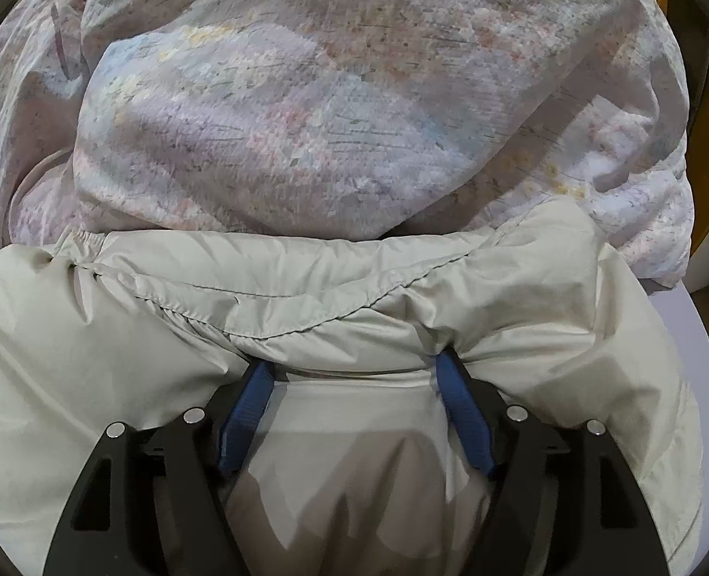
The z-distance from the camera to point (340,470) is 80 mm.
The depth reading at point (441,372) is 105 mm.
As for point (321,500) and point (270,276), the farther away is point (270,276).
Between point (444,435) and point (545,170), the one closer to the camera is point (444,435).
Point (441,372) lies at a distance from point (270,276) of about 80 mm.
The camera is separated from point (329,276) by 121 mm.
